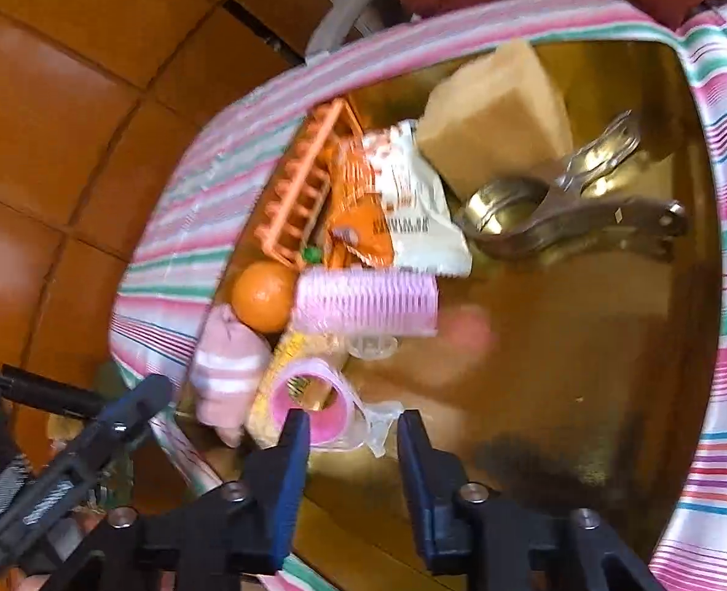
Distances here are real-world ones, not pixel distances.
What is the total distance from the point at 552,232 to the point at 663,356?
75 millimetres

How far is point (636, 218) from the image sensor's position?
0.129 meters

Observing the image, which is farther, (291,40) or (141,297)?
(291,40)

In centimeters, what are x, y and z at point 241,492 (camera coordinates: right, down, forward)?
(-2.7, 4.4, 7.4)

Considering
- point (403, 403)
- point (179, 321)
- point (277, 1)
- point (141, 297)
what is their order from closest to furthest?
point (403, 403) < point (179, 321) < point (141, 297) < point (277, 1)

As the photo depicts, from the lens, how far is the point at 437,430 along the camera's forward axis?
17.4 centimetres

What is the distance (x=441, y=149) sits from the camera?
0.177 metres

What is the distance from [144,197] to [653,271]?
934 mm

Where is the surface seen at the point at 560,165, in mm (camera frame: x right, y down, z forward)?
(91, -61, 151)

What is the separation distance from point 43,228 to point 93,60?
16.69 inches

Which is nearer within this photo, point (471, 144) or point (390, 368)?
point (471, 144)

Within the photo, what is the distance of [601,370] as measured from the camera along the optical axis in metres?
0.138

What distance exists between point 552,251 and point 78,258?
34.56 inches

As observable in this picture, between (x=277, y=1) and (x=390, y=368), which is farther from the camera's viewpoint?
(x=277, y=1)

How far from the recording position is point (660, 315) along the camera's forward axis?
0.417 ft

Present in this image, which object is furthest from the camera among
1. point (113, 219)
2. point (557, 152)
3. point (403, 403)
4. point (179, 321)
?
point (113, 219)

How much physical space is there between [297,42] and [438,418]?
4.178ft

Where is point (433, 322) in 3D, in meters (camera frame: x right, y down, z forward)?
(0.030, 0.011, 0.160)

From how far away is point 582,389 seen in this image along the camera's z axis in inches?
5.52

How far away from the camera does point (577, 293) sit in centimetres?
15.6

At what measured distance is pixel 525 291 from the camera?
173 mm

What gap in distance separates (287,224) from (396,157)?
0.310 feet

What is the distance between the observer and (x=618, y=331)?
0.455ft
